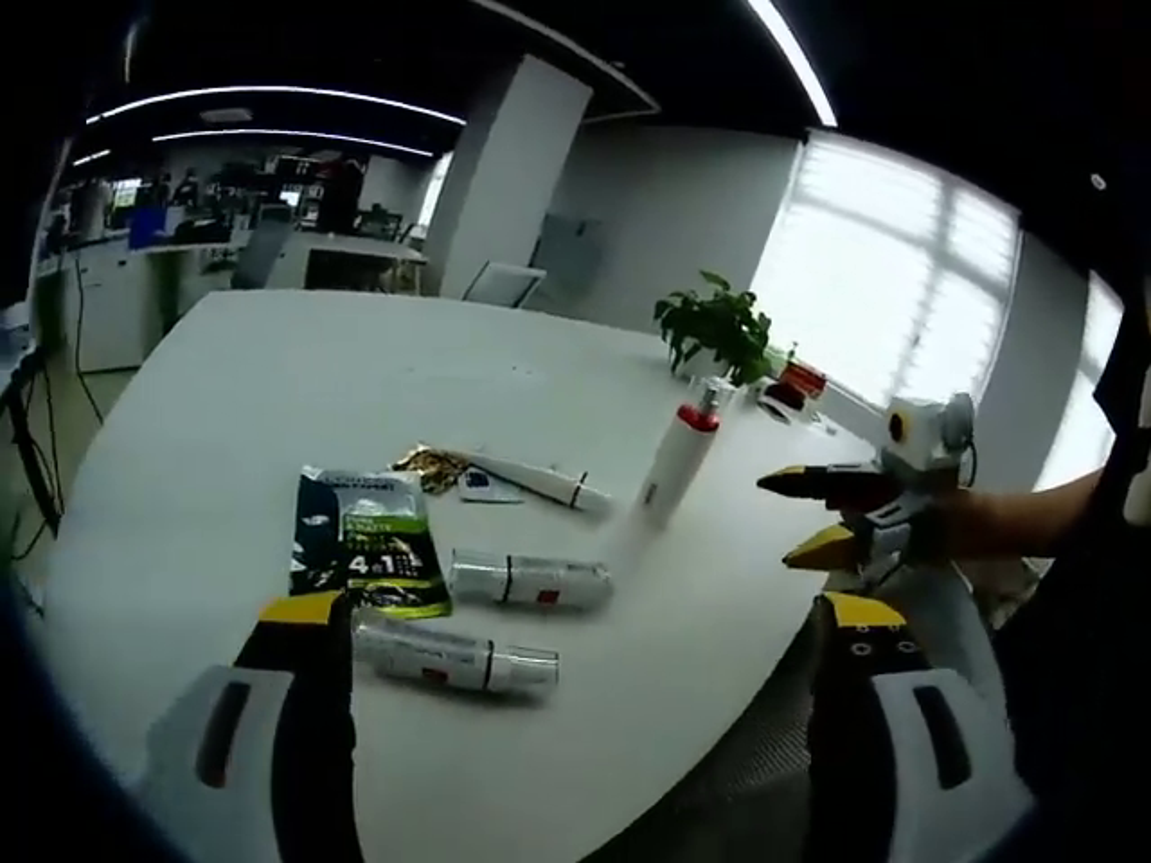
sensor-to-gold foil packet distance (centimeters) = 36.7
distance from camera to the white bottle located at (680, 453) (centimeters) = 37.2
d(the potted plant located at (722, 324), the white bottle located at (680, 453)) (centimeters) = 76.6
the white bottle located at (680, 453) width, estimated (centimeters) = 4.7
